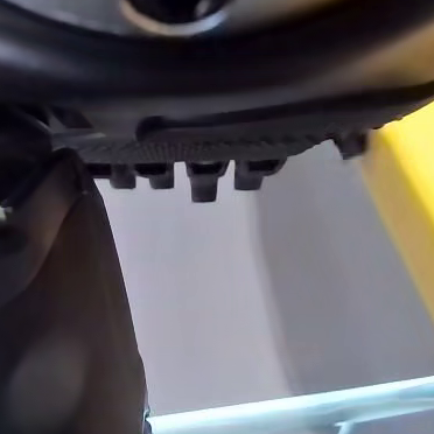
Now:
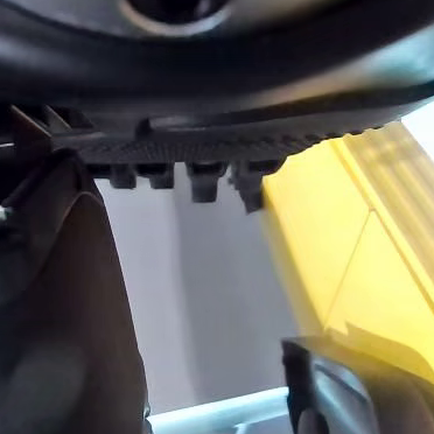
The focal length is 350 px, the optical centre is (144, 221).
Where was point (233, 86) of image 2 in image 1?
on the gripper
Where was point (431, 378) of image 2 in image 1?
out of view
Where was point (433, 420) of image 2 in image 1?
out of view
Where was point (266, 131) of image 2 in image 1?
on the gripper
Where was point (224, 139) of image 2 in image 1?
on the gripper
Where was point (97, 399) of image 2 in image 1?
on the gripper
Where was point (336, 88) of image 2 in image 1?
on the gripper
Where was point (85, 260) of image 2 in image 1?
on the gripper
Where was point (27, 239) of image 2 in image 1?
on the gripper
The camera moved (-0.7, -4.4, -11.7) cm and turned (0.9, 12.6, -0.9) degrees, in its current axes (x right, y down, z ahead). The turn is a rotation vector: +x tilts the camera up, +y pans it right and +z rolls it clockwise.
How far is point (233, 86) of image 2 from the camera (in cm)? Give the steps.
Same point in image 1: it moves with the camera, so can't triangulate
Depth ≈ 5.6 cm
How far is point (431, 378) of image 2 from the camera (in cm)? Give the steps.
Same point in image 1: out of view, so can't triangulate
Depth ≈ 15.3 cm
